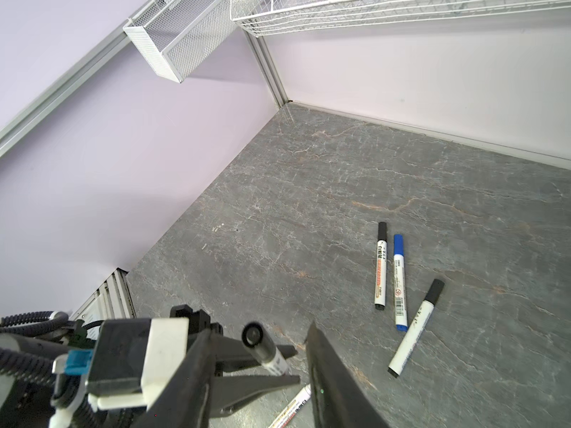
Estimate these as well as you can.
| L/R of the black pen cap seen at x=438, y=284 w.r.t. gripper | Right |
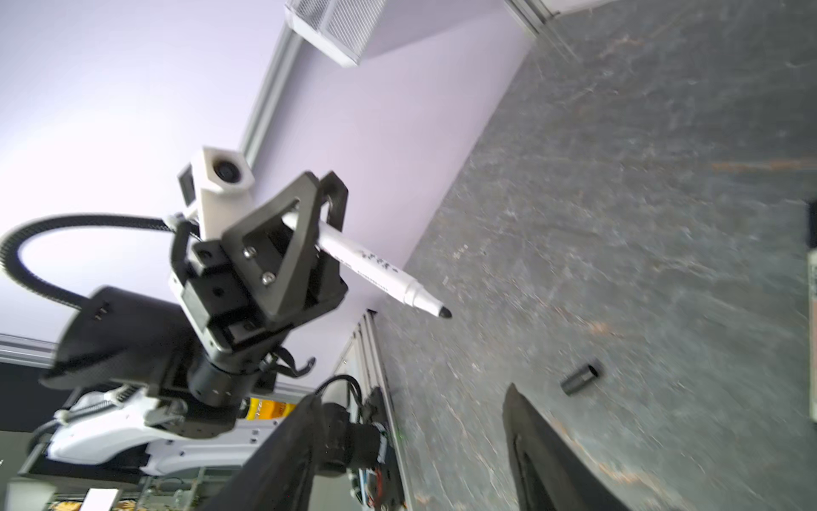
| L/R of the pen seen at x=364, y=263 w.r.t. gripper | Left |
